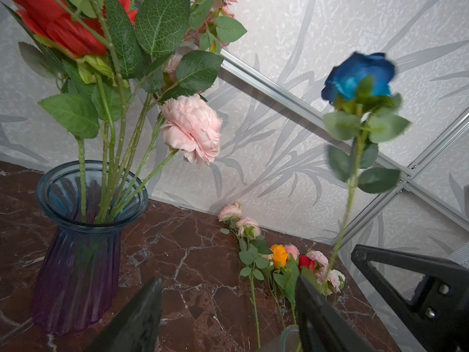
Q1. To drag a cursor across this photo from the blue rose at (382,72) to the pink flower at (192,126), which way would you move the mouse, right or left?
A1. left

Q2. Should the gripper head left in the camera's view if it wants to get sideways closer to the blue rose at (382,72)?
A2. no

